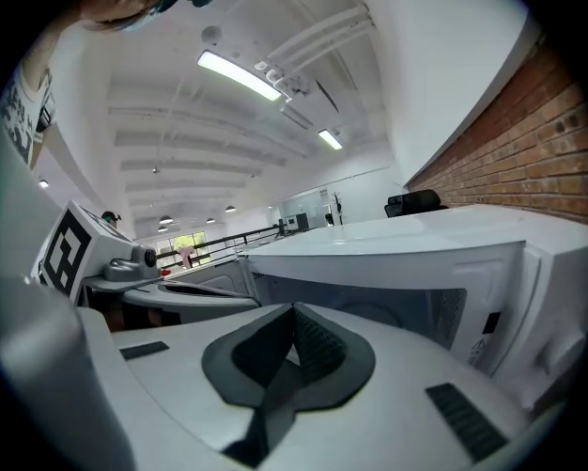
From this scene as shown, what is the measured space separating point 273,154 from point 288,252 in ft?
16.752

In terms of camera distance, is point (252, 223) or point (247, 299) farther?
point (252, 223)

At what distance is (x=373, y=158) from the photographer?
362.6cm

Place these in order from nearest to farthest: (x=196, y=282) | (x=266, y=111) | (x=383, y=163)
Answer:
(x=196, y=282) < (x=266, y=111) < (x=383, y=163)

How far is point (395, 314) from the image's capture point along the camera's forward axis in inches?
9.89

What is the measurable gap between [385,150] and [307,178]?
8.940 feet

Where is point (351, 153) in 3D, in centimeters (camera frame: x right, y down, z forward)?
(183.2, -258.8, 393.9)

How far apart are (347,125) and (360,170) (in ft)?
4.914

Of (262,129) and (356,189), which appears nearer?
(262,129)

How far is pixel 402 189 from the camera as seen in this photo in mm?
3369

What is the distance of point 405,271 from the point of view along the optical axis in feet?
0.297

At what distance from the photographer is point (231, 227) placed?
5068 millimetres

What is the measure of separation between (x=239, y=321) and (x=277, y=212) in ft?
16.757

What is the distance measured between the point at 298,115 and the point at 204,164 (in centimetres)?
314.1

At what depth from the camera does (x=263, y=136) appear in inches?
124.81

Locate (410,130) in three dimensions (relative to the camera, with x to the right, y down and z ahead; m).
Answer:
(1.531, -1.382, 1.285)

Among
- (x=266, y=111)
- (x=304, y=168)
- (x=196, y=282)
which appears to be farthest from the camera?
(x=304, y=168)

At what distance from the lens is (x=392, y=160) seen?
334.0cm

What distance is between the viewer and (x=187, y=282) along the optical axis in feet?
0.608

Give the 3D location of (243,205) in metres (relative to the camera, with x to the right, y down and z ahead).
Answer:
(-1.926, -1.149, 5.198)

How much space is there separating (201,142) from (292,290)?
411.4 centimetres

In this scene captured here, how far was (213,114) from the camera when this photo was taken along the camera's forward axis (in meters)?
1.988

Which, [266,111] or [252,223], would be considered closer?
[266,111]
